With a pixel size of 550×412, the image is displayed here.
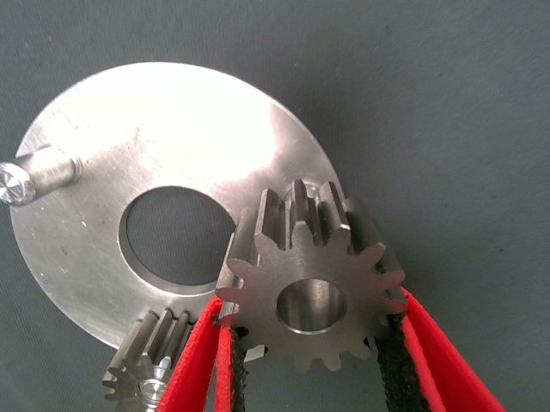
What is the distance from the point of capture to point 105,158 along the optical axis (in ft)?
0.395

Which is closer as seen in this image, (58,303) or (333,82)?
(333,82)

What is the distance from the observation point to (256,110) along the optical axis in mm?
114

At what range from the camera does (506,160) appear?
12.5 centimetres

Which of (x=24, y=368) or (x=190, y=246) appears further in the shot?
(x=24, y=368)

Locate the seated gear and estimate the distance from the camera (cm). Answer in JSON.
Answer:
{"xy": [150, 369], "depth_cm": 12.6}

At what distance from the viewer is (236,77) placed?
11.5 cm

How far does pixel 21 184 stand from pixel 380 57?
12.2cm

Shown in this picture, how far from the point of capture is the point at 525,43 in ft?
0.360

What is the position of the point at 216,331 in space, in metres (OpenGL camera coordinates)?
(-0.014, -0.027, -0.076)

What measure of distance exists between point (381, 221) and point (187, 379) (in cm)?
9.8

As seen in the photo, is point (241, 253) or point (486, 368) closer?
point (241, 253)

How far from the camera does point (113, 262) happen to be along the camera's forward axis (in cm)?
13.8

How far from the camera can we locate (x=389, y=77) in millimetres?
115

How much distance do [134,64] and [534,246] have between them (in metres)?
0.171

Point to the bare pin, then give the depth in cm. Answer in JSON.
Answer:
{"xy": [39, 172], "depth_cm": 10.4}

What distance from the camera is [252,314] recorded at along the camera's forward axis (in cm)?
7.4

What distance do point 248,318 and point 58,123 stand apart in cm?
10.0

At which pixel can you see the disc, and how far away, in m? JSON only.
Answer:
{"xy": [172, 137], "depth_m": 0.118}

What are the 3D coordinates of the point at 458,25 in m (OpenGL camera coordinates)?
(0.060, 0.062, -0.108)
